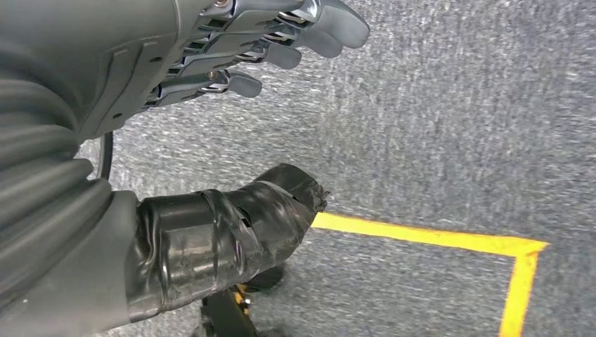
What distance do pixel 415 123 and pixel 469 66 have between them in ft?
0.452

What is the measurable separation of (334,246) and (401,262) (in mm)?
129

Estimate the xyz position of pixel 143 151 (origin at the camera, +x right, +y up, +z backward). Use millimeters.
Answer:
(-265, 34, -512)

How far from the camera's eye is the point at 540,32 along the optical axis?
1.737 ft

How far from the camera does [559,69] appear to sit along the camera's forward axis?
0.538m

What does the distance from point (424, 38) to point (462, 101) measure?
12.9 cm

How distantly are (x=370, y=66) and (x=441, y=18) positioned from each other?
0.149m

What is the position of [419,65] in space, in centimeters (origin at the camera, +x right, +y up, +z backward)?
(20.7, 18.4, -52.3)

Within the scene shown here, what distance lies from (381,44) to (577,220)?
0.502 meters

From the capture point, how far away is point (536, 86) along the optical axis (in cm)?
53.9

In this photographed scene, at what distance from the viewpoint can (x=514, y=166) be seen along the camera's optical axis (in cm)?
55.2

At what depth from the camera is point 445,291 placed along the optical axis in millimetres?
569

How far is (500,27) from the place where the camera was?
52.4cm

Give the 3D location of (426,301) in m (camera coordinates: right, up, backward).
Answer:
(0.239, -0.247, -0.569)

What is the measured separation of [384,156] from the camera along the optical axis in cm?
53.6

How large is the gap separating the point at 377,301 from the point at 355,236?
13.4 centimetres

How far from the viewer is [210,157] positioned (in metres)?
0.519

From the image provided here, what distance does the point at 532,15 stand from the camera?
1.724ft
